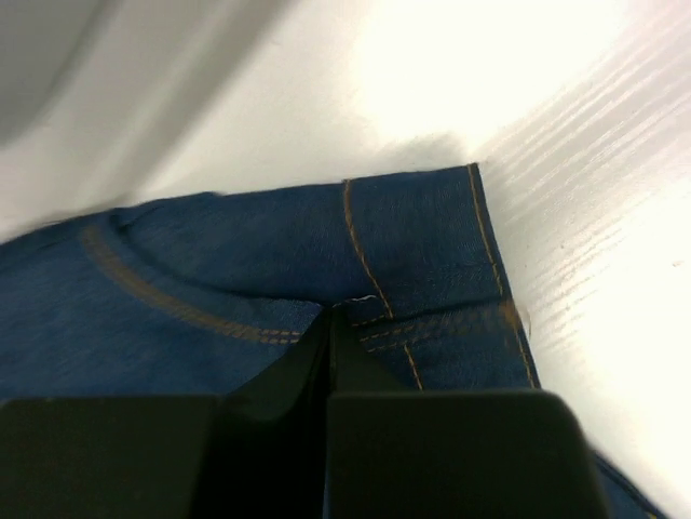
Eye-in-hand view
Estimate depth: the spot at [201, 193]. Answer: Somewhere near 18.3 cm.
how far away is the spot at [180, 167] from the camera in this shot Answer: It's roughly 18.5 cm from the lens.
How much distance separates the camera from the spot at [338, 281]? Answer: That's 15.8 cm.
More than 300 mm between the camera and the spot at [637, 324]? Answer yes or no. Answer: no
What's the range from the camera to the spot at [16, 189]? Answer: That's 21.9 cm.
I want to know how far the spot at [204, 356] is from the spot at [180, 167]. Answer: 8.2 cm
